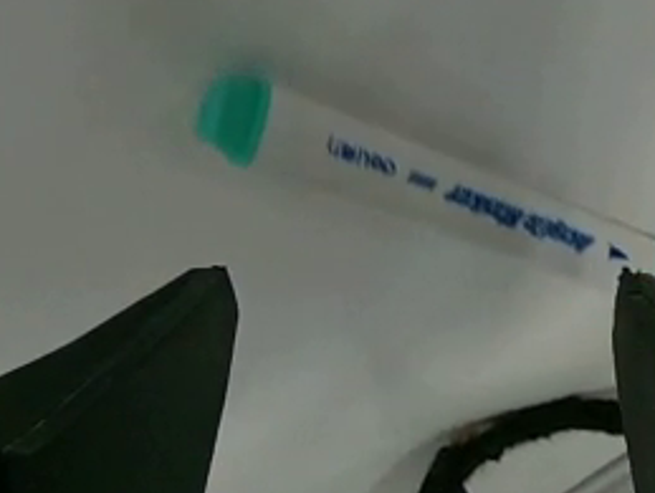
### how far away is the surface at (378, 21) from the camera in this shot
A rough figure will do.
approximately 14 centimeters

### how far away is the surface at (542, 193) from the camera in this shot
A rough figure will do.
approximately 17 centimeters

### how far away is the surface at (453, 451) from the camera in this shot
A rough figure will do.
approximately 25 centimeters

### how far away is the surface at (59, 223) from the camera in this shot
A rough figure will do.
approximately 17 centimeters

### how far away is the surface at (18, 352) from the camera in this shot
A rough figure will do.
approximately 20 centimeters

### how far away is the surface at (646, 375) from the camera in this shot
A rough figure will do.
approximately 12 centimeters

